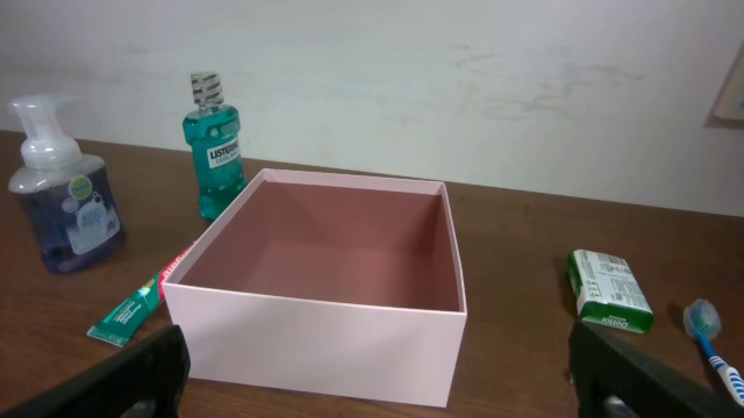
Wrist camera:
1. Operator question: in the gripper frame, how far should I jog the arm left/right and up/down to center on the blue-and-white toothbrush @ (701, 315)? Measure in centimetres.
right 29.5 / down 15.4
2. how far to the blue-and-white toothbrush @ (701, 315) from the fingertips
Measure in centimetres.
38.5
